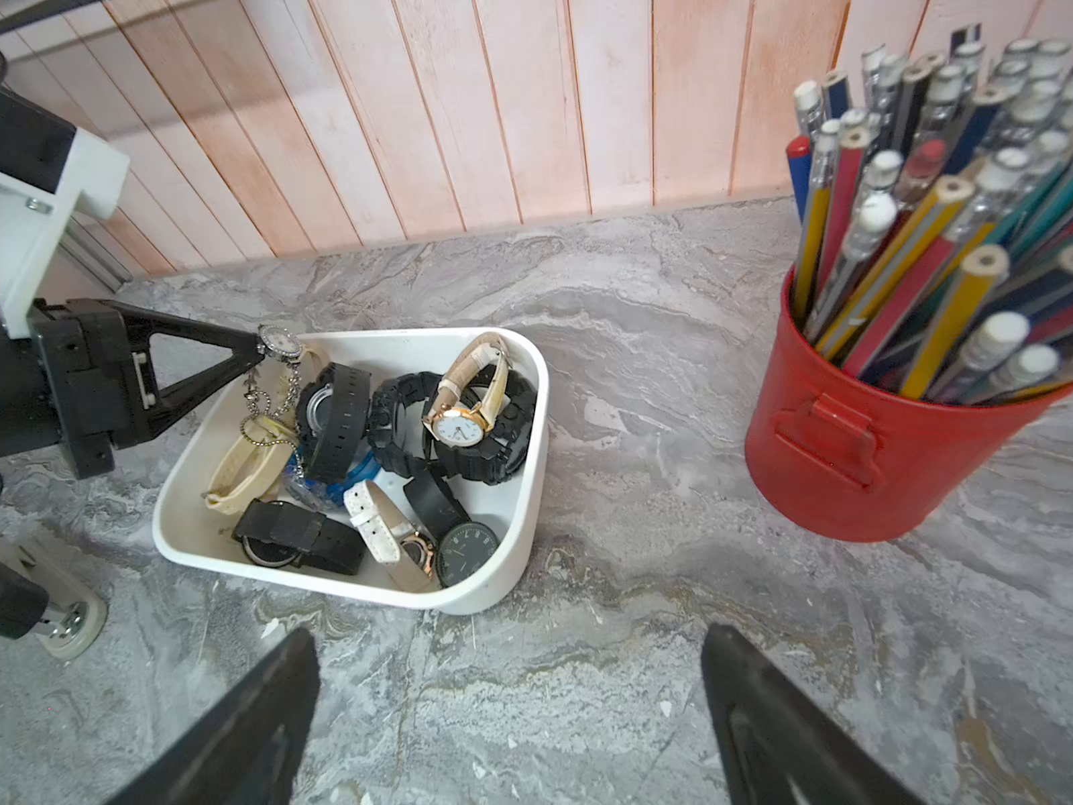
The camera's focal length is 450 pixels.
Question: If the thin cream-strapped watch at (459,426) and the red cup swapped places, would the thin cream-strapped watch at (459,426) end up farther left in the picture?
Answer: No.

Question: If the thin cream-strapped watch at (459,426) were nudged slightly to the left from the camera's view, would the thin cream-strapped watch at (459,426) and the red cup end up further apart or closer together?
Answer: Further apart.

